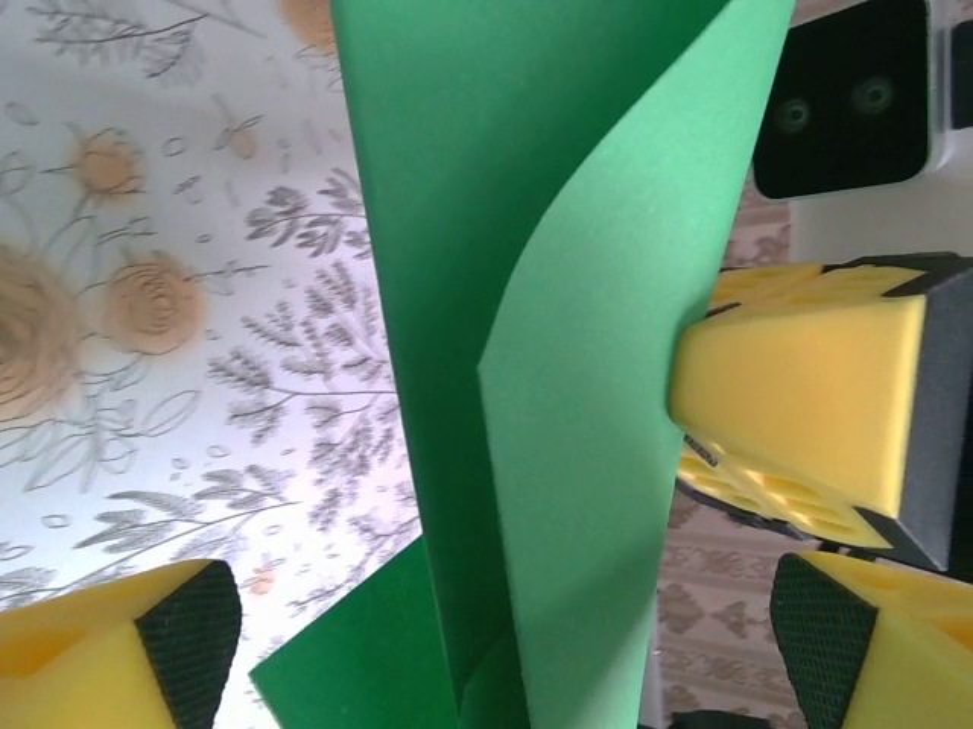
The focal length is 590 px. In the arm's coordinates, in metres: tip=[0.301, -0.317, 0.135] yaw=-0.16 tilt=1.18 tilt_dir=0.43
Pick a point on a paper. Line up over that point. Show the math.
Paper: at (578, 395)
Where the gripper would land: (503, 581)
Gap right in the picture ≈ -0.017 m, after correcting for the viewing angle (in raw pixels, the point is right of the landing spot)
Gap up in the picture ≈ 0.029 m
Picture right, in the arm's axes = (cos(yaw), sin(yaw)) = (cos(-0.16), sin(-0.16)) = (0.987, -0.159)
Picture up, in the arm's axes = (-sin(yaw), cos(yaw)) = (0.159, 0.987)
Move = gap right × picture right + gap up × picture up = -0.017 × (0.987, -0.159) + 0.029 × (0.159, 0.987) = (-0.012, 0.031) m
Target = tip + move = (0.301, -0.317) + (-0.012, 0.031) = (0.289, -0.286) m
Distance to move = √((-0.012)² + 0.031²) = 0.033 m
Lined up before the move (within 0.02 m)? 0.033 ≥ 0.02, so no
